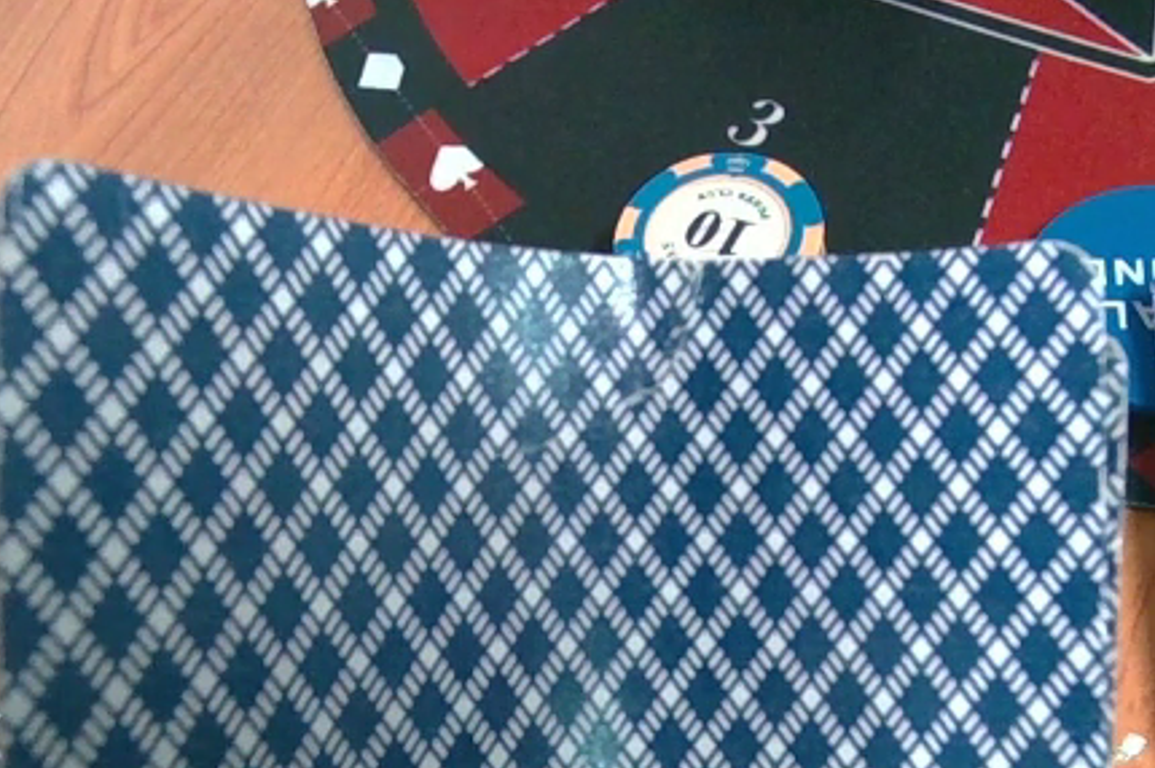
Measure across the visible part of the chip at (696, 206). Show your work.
Actual size: about 3.7 cm
Opposite edges: (627, 206), (820, 206)
Size in pixels = 820 - 627 = 193 px
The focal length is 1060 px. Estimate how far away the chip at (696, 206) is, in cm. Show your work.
Distance from the camera = focal length * actual size / size in pixels = 1060 * 3.7 / 193 = 20.3 cm
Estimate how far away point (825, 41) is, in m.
0.239
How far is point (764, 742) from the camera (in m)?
0.061
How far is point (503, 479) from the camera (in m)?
0.059
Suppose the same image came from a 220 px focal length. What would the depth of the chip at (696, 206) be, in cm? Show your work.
Distance from the camera = focal length * actual size / size in pixels = 220 * 3.7 / 193 = 4.2 cm
